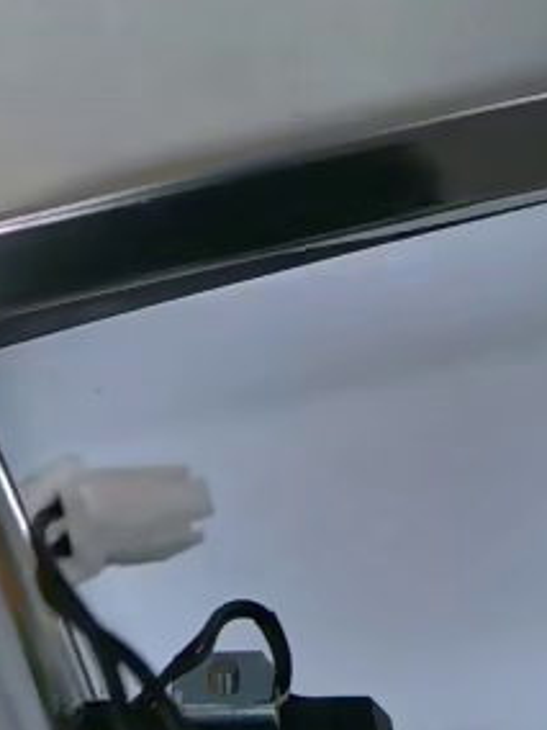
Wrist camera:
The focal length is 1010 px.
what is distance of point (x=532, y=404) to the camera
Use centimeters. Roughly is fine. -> about 17 centimeters
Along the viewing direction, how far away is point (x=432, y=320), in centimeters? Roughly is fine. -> about 16 centimeters
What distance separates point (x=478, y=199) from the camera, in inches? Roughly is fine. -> about 5 inches
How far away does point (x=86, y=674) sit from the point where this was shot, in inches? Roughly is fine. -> about 7 inches
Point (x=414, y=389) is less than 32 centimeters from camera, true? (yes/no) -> yes
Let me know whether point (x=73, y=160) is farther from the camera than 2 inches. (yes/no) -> yes
